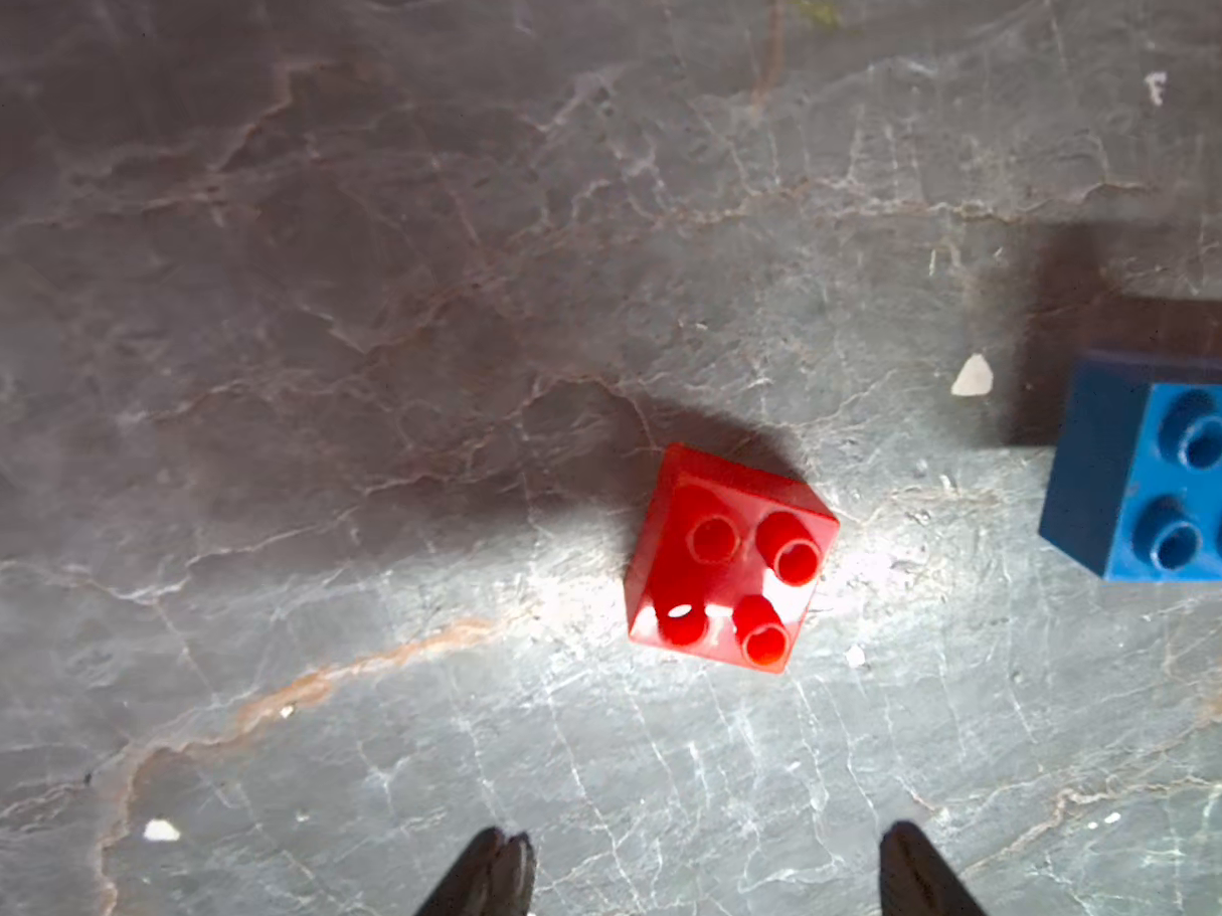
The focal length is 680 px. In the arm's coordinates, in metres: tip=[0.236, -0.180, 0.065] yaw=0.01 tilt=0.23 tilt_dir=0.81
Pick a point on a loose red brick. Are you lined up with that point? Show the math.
Loose red brick: at (725, 562)
Spot straight below the gripper: (656, 647)
Error right in the image ≈ 0.010 m
Error up in the image ≈ 0.027 m
Image right, in the arm's axes = (cos(yaw), sin(yaw)) = (cos(0.01), sin(0.01)) = (1.000, 0.010)
Image up, in the arm's axes = (-sin(yaw), cos(yaw)) = (-0.010, 1.000)
Move = error right × image right + error up × image up = 0.010 × (1.000, 0.010) + 0.027 × (-0.010, 1.000) = (0.010, 0.027) m
Target = tip + move = (0.236, -0.180) + (0.010, 0.027) = (0.246, -0.153) m
Length of the move = √(0.010² + 0.027²) = 0.029 m
Lined up (within 0.02 m)? 0.029 ≥ 0.02, so no
